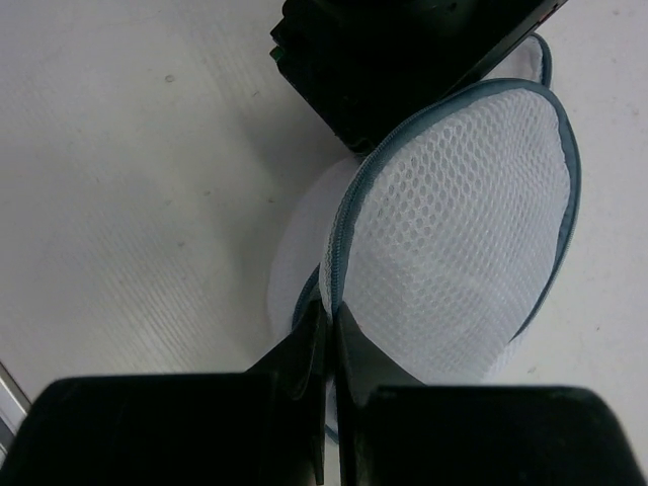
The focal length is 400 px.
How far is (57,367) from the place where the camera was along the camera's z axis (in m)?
0.208

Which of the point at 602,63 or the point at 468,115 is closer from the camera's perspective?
the point at 468,115

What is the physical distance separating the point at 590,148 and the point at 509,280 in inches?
7.34

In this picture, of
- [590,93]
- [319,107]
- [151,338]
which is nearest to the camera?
[319,107]

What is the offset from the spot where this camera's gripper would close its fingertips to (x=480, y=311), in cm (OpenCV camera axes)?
(6.5, 0.9, 2.1)

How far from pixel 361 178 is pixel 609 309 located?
273mm

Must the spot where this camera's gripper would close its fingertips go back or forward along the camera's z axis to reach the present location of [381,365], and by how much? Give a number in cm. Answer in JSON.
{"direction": "back", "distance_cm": 6.3}

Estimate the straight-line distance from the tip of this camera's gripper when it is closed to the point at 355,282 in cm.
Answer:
1.4

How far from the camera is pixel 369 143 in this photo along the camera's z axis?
5.87 inches

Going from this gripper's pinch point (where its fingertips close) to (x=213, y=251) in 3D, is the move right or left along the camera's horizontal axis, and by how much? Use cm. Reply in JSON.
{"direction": "left", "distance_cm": 6.6}

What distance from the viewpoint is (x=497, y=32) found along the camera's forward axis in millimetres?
127

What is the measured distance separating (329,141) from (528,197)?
120 millimetres

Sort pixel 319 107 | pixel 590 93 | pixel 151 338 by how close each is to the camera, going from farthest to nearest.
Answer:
1. pixel 590 93
2. pixel 151 338
3. pixel 319 107

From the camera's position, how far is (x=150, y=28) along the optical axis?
212 mm

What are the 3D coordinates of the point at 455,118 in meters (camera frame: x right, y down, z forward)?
(0.043, -0.046, 0.140)

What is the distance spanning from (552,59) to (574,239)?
0.131 meters

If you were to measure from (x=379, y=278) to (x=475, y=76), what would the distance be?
8.0cm

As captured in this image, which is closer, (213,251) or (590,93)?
(213,251)

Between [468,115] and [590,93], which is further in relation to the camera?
[590,93]

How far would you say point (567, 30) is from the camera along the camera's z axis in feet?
0.928

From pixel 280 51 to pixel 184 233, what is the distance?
112 mm

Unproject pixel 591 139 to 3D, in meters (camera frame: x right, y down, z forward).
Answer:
(0.193, -0.082, 0.292)

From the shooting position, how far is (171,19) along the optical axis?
21.5cm

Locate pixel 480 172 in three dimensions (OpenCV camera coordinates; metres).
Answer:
(0.056, -0.029, 0.150)

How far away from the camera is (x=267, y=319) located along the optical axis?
0.236m

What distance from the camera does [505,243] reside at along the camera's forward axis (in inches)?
6.57

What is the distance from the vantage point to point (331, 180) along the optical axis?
242 millimetres
